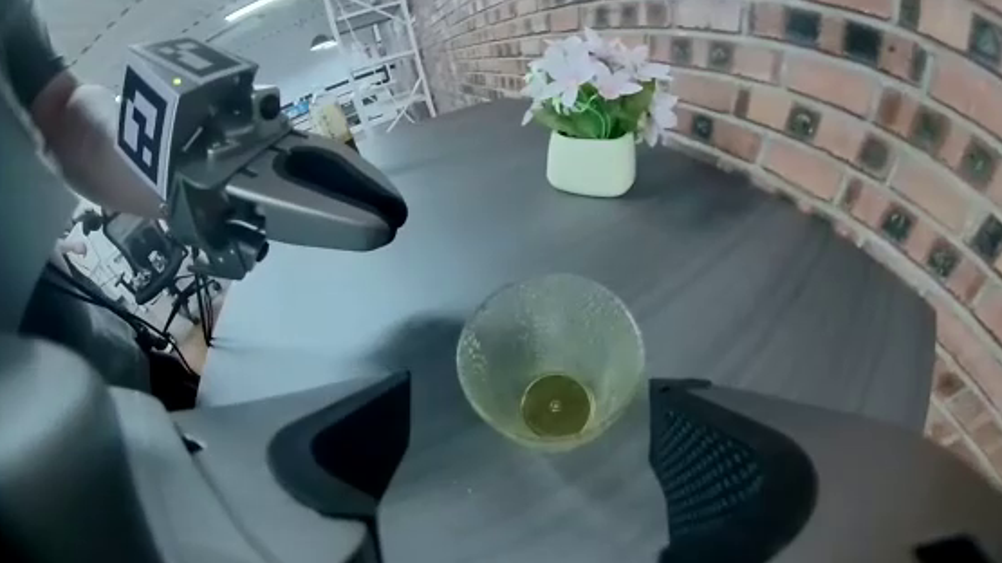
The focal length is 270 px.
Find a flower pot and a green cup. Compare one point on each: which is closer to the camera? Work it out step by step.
Flower pot: at (580, 166), depth ≈ 34.6 cm
Green cup: at (519, 343), depth ≈ 14.7 cm
Depths: 14.7 < 34.6
Closer: green cup
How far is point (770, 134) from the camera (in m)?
0.296
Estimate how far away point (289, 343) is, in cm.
23.0
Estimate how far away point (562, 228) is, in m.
0.321
